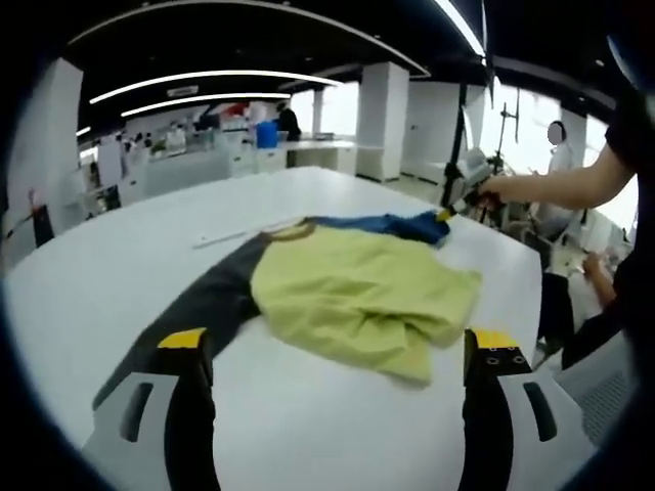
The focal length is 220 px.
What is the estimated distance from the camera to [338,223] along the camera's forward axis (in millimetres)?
516

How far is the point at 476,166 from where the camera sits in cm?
35.9

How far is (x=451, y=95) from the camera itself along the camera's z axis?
10.533ft

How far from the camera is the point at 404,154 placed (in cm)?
450.8

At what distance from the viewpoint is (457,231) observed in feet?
1.759

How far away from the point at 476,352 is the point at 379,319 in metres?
0.196

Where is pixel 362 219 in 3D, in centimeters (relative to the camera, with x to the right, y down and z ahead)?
(6.7, -5.6, 54.1)

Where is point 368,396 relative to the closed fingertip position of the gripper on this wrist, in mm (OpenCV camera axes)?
(36, 107, 54)

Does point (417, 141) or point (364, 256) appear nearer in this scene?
point (364, 256)

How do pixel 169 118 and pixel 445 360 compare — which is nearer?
pixel 445 360

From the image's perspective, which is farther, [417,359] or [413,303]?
[413,303]

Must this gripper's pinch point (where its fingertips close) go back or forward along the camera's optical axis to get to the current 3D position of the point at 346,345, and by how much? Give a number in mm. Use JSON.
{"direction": "forward", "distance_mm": 98}

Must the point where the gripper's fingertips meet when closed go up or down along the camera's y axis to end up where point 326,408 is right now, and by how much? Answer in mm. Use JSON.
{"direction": "down", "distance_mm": 113}

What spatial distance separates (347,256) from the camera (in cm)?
39.4

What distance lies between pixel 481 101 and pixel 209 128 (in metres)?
6.426

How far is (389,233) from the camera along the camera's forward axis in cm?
48.6

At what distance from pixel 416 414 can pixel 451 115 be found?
4.788 m

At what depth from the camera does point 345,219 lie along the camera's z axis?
0.542m

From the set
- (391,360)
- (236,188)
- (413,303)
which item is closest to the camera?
(391,360)

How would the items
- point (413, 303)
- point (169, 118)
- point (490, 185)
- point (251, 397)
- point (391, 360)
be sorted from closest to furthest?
point (251, 397), point (391, 360), point (413, 303), point (490, 185), point (169, 118)

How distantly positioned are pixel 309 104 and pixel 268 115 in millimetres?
1179

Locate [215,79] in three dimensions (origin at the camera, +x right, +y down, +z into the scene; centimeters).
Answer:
(-289.2, -389.7, 349.1)

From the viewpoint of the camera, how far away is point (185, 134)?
4200mm

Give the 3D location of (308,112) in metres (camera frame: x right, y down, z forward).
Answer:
(-0.756, -3.573, 5.190)

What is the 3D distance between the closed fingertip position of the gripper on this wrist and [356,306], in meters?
0.156

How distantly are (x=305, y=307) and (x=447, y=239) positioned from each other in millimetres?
400

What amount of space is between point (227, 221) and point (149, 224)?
0.280 m
